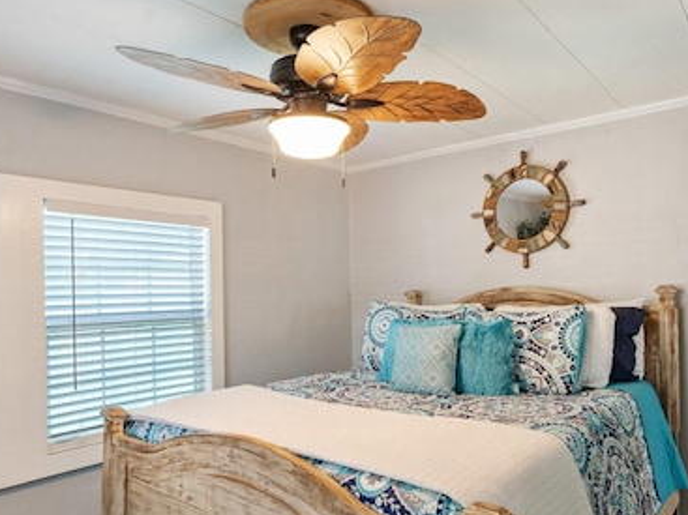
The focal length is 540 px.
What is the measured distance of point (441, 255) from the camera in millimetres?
3688

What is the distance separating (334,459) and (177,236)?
2.03 metres

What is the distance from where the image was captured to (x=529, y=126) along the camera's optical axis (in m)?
3.22

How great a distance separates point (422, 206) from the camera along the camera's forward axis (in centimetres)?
381

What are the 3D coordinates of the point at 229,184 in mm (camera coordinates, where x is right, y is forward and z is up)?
(-703, 3442, 445)

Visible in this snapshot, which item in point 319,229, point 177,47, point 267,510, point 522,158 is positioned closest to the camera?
point 267,510

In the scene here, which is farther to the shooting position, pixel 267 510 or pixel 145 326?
pixel 145 326

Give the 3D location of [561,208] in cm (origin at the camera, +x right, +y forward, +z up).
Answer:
(127, 315, 28)

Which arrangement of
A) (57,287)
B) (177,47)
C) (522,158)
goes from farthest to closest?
(522,158)
(57,287)
(177,47)

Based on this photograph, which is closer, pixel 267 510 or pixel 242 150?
pixel 267 510

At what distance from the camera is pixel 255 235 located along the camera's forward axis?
3.57 m

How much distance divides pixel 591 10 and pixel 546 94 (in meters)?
0.82

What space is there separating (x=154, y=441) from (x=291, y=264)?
192 cm

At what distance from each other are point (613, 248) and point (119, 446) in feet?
8.66

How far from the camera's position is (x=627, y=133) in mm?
2965

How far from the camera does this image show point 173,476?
1.84m

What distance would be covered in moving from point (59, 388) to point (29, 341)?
28cm

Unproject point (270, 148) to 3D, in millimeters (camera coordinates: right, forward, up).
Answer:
(-478, 3684, 711)

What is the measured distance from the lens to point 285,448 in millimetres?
1603

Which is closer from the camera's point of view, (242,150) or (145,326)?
(145,326)

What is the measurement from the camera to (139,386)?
2.93 metres

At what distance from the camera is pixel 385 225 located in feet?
13.2

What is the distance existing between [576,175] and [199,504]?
2.62 meters
